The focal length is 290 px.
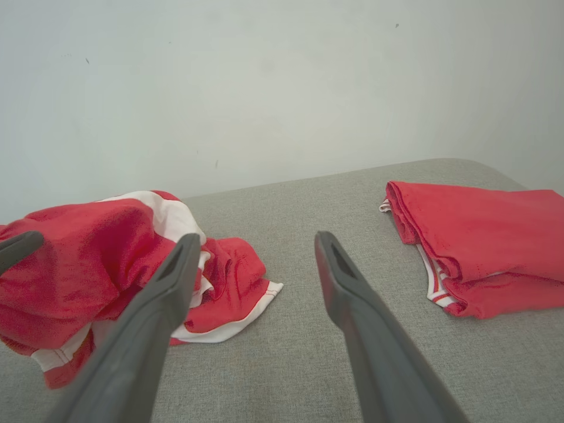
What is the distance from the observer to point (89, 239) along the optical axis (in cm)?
19.0

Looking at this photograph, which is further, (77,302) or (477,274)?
(477,274)

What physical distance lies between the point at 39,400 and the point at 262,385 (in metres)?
0.19

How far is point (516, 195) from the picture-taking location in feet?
1.13

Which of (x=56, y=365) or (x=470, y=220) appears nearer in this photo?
(x=56, y=365)

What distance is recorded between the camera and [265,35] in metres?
0.53

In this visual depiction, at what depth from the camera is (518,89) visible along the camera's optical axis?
59.9 centimetres

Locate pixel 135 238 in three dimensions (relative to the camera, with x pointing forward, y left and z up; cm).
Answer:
(21.6, 11.4, -2.0)

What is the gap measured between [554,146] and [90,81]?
0.99 metres

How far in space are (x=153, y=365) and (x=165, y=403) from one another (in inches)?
7.08

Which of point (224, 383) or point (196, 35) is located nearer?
point (224, 383)

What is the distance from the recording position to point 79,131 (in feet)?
1.94

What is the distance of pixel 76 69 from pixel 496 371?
748 millimetres

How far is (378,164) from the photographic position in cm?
66.1

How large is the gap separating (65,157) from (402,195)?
2.244 ft

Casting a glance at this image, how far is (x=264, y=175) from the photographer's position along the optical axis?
66.0cm

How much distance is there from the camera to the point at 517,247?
9.72 inches

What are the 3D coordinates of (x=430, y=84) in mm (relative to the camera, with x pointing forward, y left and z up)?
(588, -289, 246)

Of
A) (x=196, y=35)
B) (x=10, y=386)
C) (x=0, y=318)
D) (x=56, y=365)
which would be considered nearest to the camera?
(x=0, y=318)

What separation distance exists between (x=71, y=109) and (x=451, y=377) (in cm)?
73.9

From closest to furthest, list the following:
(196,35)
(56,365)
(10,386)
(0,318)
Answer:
1. (0,318)
2. (56,365)
3. (10,386)
4. (196,35)

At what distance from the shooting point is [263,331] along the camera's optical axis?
240mm

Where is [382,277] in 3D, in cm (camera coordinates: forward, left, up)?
(27.4, -9.5, -6.2)
